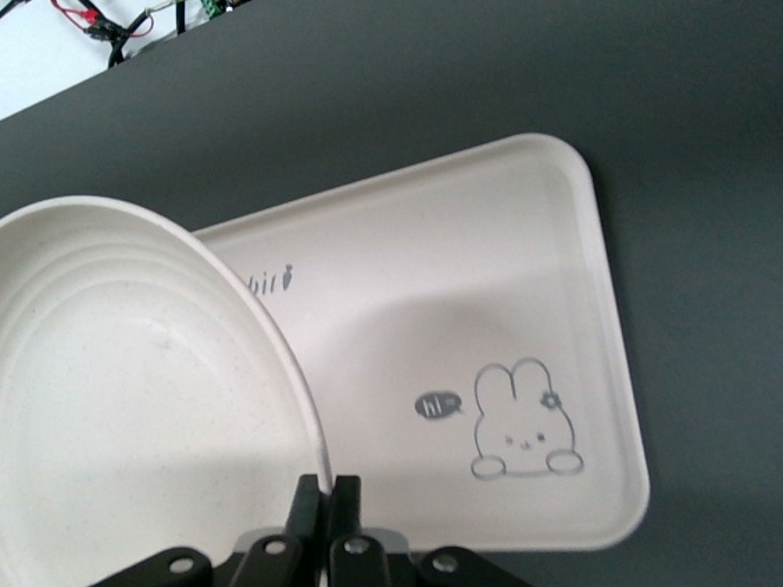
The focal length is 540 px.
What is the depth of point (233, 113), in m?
0.383
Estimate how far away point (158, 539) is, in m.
0.185
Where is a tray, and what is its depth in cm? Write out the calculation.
Location: (461, 308)
Endpoints: (386, 177), (495, 550)
Span in the image = sqrt((495 - 386)^2 + (550 - 177)^2) = 389 px
Actual span: about 22.5 cm
Distance from the camera = focal length * actual span / span in the image = 540 * 22.5 / 389 = 31.2 cm
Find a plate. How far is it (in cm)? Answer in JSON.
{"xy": [85, 436], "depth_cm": 19.4}
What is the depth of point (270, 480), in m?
0.167
